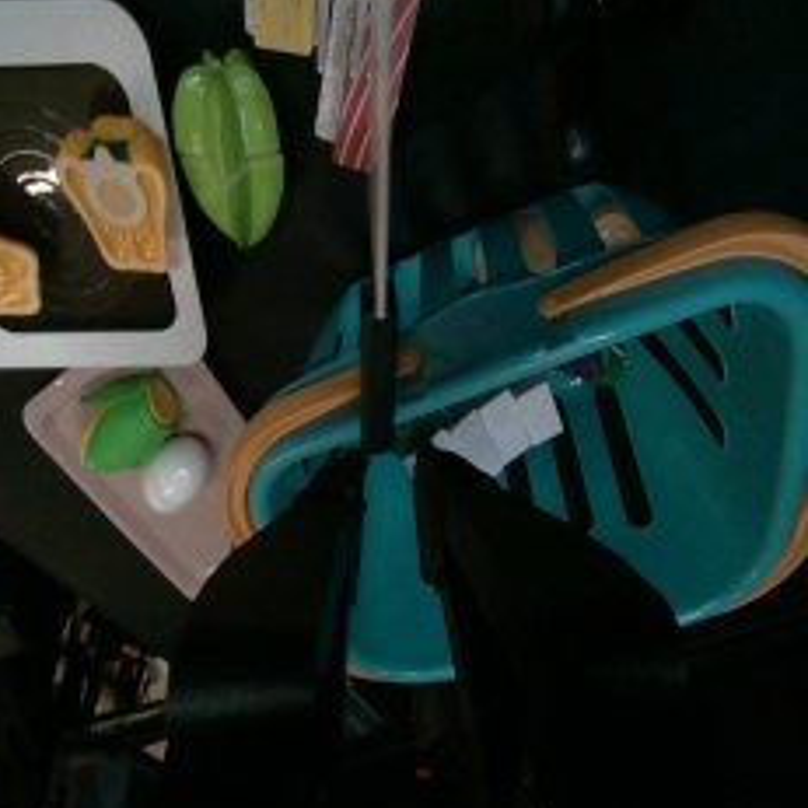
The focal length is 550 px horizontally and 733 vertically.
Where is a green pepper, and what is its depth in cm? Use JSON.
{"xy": [225, 117], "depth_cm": 25.5}
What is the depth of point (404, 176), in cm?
31.0
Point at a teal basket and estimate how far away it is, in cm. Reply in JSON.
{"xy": [683, 449], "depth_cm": 32.2}
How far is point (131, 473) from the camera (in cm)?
44.6
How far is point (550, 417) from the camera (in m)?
0.35
